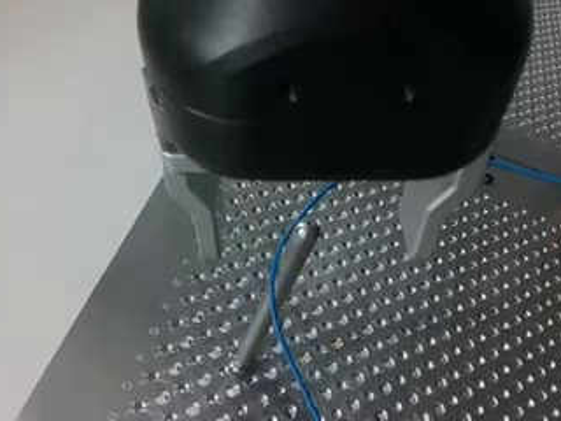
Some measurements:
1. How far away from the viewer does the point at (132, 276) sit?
375 mm.
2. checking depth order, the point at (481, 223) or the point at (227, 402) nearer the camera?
The point at (227, 402).
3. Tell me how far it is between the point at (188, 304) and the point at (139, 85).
243 mm.
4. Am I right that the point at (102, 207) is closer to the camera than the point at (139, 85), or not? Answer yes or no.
Yes.
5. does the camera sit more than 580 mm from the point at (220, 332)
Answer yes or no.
No.
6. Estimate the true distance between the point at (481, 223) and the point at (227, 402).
294 mm.
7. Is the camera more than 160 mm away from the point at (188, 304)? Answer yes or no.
Yes.
